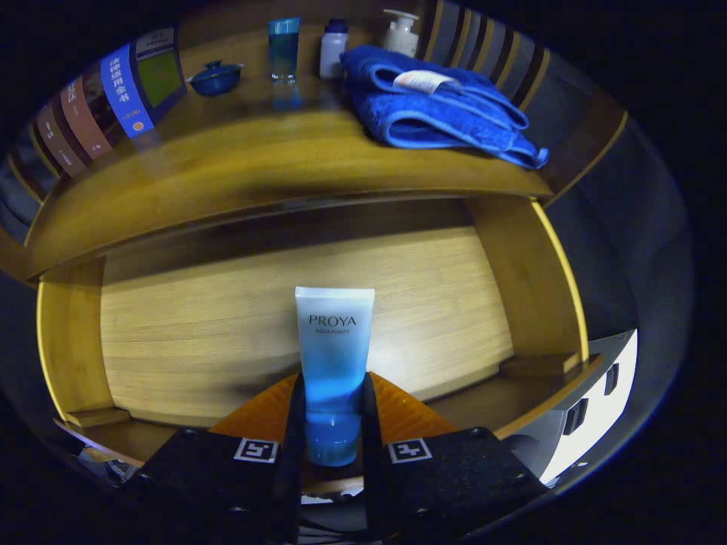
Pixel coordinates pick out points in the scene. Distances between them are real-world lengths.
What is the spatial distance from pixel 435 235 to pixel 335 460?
26.2 centimetres

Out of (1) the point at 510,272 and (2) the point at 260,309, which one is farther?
(1) the point at 510,272

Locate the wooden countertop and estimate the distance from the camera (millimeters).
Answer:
(241,166), 138 millimeters

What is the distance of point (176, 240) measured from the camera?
22.5cm

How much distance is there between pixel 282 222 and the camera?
9.78 inches

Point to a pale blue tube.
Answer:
[332,356]

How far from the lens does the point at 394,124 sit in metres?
0.153

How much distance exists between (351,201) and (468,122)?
0.120 meters

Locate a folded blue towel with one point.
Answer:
(438,102)

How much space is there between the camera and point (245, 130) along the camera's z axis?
0.157 meters

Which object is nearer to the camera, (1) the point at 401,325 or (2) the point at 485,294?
(1) the point at 401,325

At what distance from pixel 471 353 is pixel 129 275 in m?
0.415

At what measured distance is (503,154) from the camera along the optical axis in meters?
0.180

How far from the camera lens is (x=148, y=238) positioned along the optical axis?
0.356 ft

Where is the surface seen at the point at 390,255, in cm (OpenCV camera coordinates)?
(2.8, -2.0, 25.6)

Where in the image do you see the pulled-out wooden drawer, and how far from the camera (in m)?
[226,325], 0.207 m

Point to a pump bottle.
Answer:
[400,32]

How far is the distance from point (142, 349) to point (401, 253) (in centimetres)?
31.6

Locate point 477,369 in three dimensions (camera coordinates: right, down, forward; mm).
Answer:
(129, 120, 234)

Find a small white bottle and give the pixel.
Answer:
(332,48)

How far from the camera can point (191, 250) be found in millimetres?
224

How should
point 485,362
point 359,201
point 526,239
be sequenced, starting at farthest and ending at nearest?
point 485,362 → point 526,239 → point 359,201

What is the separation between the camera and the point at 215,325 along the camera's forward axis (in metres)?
0.205
